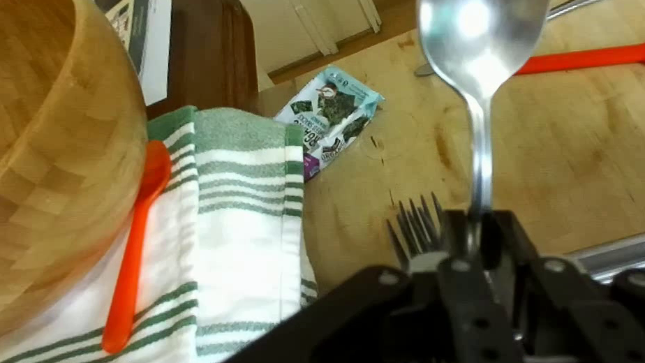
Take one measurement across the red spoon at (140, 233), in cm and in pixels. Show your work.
Real span: about 15.5 cm
Opposite edges: (113, 353), (162, 142)
Span in pixels = sqrt((162 - 113)^2 + (353 - 142)^2) = 217 px
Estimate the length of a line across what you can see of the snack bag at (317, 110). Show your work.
Real span: about 8.7 cm
Opposite edges: (299, 91), (350, 144)
Span in pixels = sqrt((350 - 299)^2 + (144 - 91)^2) = 74 px
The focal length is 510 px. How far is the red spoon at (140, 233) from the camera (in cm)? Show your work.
Distance from the camera = focal length * real span / span in pixels = 510 * 15.5 / 217 = 36.4 cm
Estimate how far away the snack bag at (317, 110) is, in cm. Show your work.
Distance from the camera = focal length * real span / span in pixels = 510 * 8.7 / 74 = 60.0 cm
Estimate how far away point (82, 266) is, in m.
0.304
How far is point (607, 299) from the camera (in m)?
0.108
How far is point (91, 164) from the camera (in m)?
0.275
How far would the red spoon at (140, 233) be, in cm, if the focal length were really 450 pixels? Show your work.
Distance from the camera = focal length * real span / span in pixels = 450 * 15.5 / 217 = 32.1 cm
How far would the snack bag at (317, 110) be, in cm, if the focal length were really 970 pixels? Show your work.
Distance from the camera = focal length * real span / span in pixels = 970 * 8.7 / 74 = 114.0 cm
